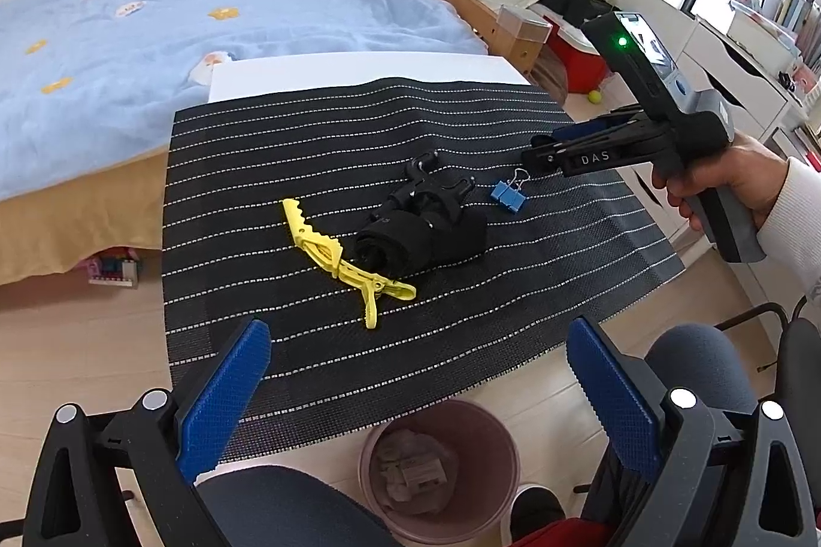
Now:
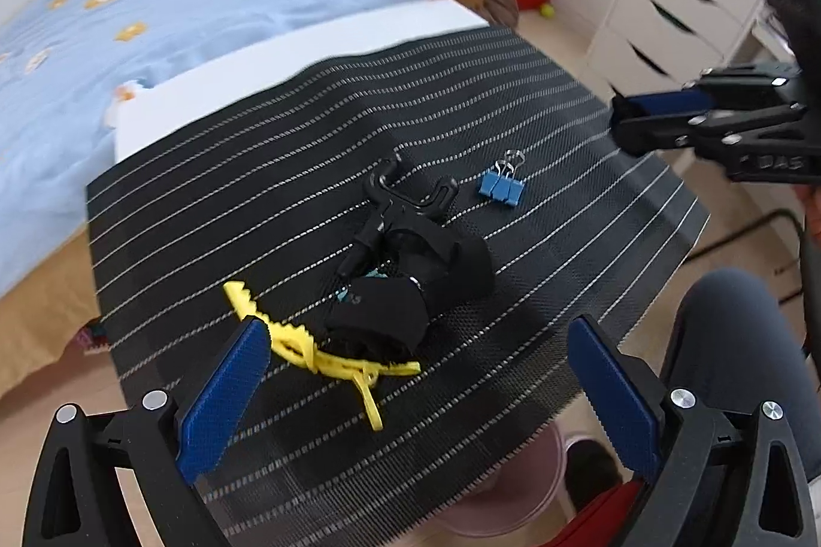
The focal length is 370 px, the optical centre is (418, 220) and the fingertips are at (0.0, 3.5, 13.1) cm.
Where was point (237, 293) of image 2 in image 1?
[292, 208]
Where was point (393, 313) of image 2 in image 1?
[409, 236]
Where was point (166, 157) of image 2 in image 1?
[252, 110]
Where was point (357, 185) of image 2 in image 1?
[400, 167]
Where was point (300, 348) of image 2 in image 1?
[330, 253]
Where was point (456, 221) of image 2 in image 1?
[468, 208]
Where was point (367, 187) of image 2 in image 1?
[407, 167]
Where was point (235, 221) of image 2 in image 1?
[300, 166]
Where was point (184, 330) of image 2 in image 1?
[237, 226]
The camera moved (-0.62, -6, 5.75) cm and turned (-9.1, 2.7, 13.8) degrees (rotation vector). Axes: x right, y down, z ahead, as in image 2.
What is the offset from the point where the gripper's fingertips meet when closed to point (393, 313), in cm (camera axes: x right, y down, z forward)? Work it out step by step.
Match in image 1: (409, 236)
Lens distortion: small
Corrected for the turn = (409, 236) rotated by (9.1, -2.7, -13.8) degrees = (389, 181)
Disparity in y = 181 - 313 = -132 px
Pixels from centre = 181 - 220 = -39 px
Depth = (focal length * move down - pixels from centre * move ahead) / disparity = (370 * (-6) - (-39) * 5.75) / (-132) = (-2220 - (-224.25)) / (-132) = -1995.75 / (-132) = 15.1 cm
Right of the camera = (x - centre x) * depth / focal length = (393 - 418) * 15.1 / 370 = -1.0 cm
Down from the camera = (y - centre y) * depth / focal length = (313 - 220) * 15.1 / 370 = 3.8 cm
Offset = (right, down, depth) - fingertips = (-1.0, 3.8, 15.1) - (0.0, 3.5, 13.1) = (-1.0, 0.3, 2.0) cm
Between the fingers? no
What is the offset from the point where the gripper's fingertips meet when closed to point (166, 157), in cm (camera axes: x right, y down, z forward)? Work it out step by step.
Match in image 1: (252, 110)
Lens distortion: large, but it has little effect on this depth
Corrected for the turn = (252, 110) rotated by (9.1, -2.7, -13.8) degrees = (190, 89)
Disparity in y = 89 - 157 = -68 px
Pixels from centre = 89 - 220 = -131 px
Depth = (focal length * move down - pixels from centre * move ahead) / disparity = (370 * (-6) - (-131) * 5.75) / (-68) = (-2220 - (-753.25)) / (-68) = -1466.75 / (-68) = 21.6 cm
Right of the camera ~ -18.0 cm
Down from the camera ~ -4.5 cm
Offset = (right, down, depth) - fingertips = (-18.0, -4.5, 21.6) - (0.0, 3.5, 13.1) = (-18.0, -8.0, 8.5) cm
Between the fingers? no
